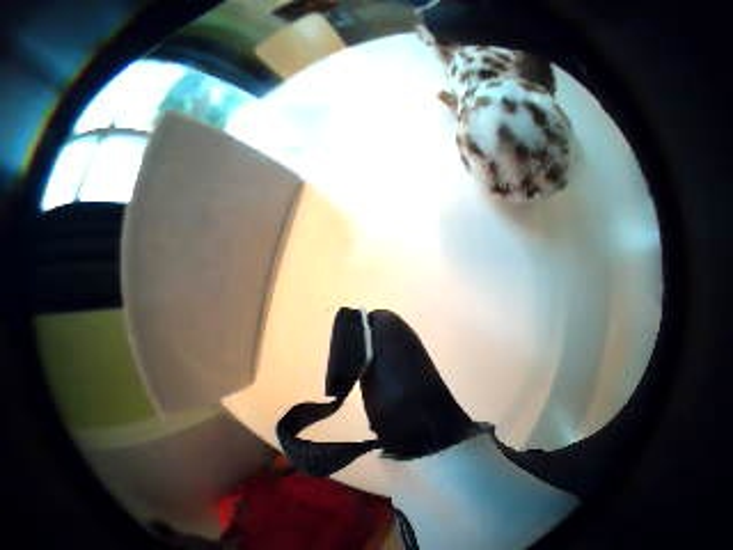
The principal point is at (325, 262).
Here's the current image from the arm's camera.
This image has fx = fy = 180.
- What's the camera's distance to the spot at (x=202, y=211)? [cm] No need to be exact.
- Roughly 13 cm.
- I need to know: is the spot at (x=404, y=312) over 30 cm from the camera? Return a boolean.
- False
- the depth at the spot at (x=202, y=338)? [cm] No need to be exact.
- Roughly 16 cm.
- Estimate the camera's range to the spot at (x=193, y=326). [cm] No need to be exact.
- Roughly 15 cm.
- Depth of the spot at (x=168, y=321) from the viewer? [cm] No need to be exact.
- Roughly 12 cm.
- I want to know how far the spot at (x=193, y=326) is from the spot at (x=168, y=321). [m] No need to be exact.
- Roughly 0.03 m.
